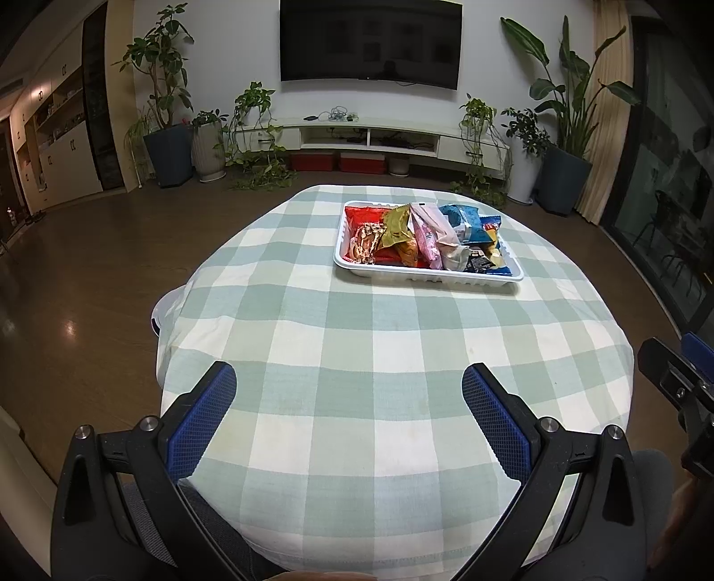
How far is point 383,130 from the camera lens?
2080mm

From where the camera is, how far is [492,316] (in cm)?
34.7

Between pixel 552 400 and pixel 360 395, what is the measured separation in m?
0.23

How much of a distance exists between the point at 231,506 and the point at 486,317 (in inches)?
14.65

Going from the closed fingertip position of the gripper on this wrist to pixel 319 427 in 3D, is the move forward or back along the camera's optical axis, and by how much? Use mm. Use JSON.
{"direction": "forward", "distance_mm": 101}

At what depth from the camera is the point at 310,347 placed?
0.30m

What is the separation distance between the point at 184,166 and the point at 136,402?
2.33m

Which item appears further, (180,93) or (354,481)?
(180,93)

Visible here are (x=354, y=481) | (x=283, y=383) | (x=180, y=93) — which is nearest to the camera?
(x=354, y=481)

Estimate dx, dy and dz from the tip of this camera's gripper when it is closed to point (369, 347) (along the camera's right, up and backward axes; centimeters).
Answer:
(2.3, -3.4, -17.9)

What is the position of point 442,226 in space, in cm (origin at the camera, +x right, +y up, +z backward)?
(14.8, 9.8, -41.5)

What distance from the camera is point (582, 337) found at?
1.011 feet

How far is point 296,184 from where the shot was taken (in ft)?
6.95

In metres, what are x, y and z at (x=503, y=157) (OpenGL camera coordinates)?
(1.274, 1.080, -1.835)

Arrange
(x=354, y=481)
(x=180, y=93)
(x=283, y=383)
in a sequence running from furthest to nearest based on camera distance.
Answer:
(x=180, y=93)
(x=283, y=383)
(x=354, y=481)

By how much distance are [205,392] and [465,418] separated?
0.820 ft

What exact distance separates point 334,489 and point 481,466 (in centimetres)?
13.6

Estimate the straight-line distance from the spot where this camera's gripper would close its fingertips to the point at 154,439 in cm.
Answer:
9.4

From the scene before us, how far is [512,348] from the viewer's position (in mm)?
307

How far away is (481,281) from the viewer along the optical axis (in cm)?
38.6

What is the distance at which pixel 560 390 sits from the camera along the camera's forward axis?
0.808 ft

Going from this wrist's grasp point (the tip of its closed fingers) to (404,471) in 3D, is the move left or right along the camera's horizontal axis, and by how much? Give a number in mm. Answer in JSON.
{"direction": "right", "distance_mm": 49}

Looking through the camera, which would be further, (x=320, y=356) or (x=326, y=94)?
(x=326, y=94)

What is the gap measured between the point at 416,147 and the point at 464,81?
31.35 inches

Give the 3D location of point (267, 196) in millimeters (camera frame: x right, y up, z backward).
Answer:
(-638, 699, -1975)

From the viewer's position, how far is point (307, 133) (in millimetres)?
2109
